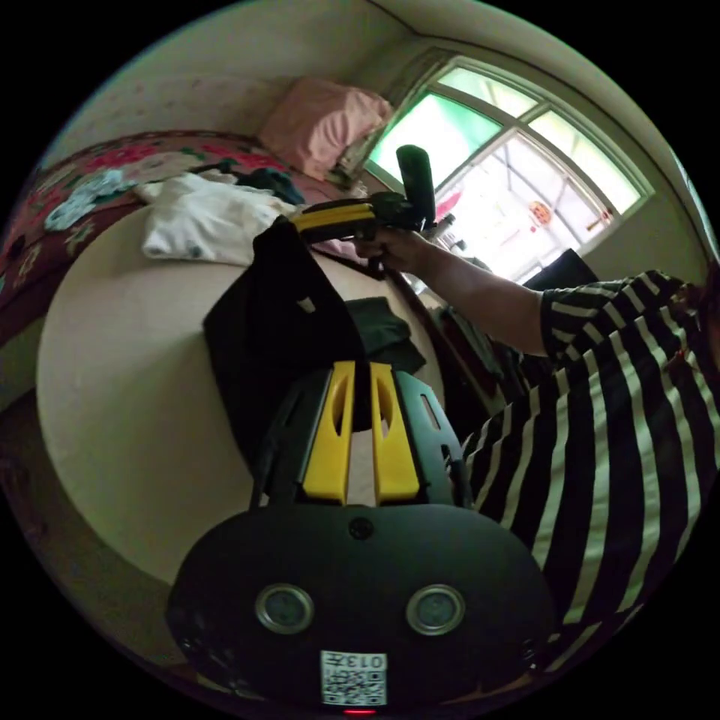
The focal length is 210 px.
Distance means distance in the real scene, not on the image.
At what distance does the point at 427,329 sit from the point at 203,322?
29.57 inches

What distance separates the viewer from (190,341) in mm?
290

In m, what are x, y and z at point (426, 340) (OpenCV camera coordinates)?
(0.245, -0.095, 0.785)

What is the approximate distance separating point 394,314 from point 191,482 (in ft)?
2.275

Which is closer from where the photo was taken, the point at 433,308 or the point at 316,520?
the point at 316,520

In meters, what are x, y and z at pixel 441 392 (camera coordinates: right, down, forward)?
(0.268, 0.092, 0.683)

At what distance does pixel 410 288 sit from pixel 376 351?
0.415 m

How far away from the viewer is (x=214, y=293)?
35.8 cm

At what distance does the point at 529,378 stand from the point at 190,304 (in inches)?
55.82

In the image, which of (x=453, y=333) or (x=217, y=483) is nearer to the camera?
(x=217, y=483)

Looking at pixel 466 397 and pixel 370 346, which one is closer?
pixel 370 346

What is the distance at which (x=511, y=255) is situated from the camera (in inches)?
110.93

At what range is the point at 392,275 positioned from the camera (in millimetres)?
833

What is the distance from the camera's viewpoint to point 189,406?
0.249 metres

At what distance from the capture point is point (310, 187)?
109.7 cm

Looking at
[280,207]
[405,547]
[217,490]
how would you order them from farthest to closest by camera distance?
[280,207], [217,490], [405,547]

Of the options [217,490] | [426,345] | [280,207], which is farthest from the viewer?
[426,345]

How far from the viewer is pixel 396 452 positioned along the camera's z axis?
7.3 cm

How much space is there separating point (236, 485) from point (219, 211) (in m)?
0.577

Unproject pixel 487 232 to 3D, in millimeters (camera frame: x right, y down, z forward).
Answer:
(2187, -2312, 2856)

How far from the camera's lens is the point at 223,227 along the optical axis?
14.37 inches

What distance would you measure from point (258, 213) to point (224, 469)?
0.585 meters

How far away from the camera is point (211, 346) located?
29.6 cm
